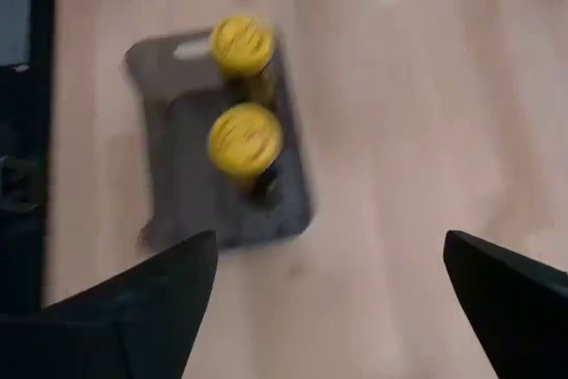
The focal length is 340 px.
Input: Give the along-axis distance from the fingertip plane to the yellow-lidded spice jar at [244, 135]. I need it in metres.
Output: Roughly 0.143 metres.
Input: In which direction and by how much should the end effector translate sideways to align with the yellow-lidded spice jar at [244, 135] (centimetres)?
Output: Left by 5.0 centimetres.
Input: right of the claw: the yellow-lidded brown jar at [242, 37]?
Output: No.
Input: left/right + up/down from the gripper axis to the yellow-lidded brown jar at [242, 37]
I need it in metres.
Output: Left by 0.055 metres and up by 0.072 metres.
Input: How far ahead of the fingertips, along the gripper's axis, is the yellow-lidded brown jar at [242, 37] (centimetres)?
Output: Roughly 19.0 centimetres.
